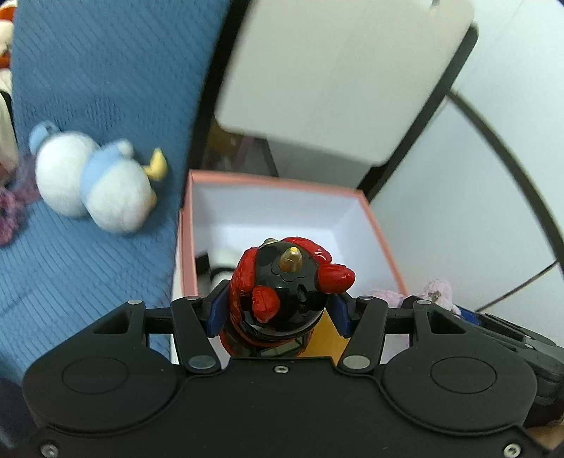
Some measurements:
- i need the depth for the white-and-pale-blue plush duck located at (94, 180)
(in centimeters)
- approx. 29 cm
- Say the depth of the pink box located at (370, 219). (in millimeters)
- approx. 392 mm
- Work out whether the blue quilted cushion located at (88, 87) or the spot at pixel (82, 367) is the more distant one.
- the blue quilted cushion located at (88, 87)
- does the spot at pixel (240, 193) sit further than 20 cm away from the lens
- yep
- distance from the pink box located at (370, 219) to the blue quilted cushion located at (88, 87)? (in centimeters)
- approx. 48 cm
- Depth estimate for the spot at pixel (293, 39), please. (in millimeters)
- approx. 232 mm
